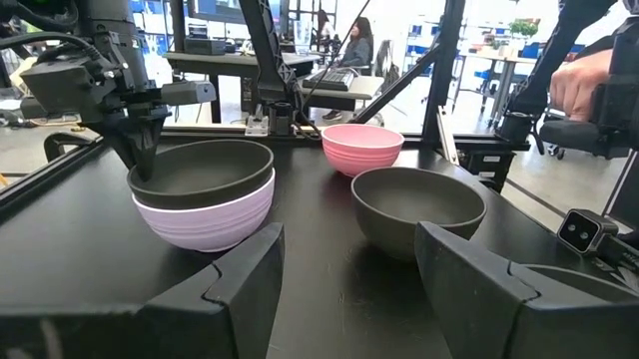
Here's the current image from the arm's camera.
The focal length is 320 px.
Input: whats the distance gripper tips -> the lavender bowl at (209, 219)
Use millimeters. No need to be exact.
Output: About 231mm from the lavender bowl at (209, 219).
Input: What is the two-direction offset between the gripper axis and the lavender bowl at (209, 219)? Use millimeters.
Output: You'd move 118mm to the left and 83mm down.
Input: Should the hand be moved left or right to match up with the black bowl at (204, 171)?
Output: From what I can see, left.
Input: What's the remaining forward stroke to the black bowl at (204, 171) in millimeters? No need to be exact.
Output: Approximately 299mm.
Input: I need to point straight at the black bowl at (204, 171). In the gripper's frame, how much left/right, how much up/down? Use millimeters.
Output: It's 163mm to the left and 72mm down in the gripper's frame.
